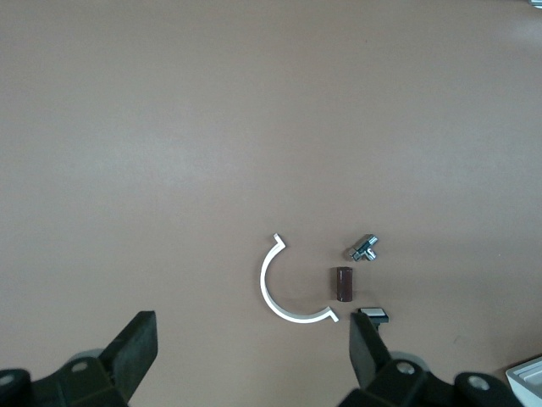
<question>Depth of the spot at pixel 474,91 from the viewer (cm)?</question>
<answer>about 62.1 centimeters</answer>
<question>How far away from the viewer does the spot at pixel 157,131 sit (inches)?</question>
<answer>about 24.4 inches</answer>
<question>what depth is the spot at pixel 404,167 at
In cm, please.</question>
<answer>about 62.6 centimeters</answer>
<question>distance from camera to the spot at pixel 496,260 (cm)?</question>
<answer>about 63.5 centimeters</answer>
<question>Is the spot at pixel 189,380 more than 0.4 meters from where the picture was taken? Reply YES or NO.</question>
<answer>YES</answer>
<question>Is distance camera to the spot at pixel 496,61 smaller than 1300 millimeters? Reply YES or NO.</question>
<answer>YES</answer>
